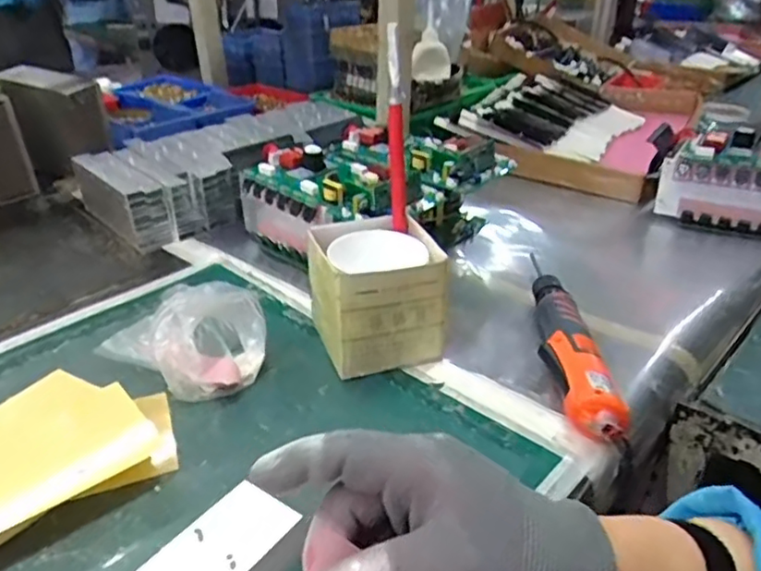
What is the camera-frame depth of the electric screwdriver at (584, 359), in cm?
58.5
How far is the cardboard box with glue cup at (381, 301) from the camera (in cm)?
60.2
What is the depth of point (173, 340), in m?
0.515
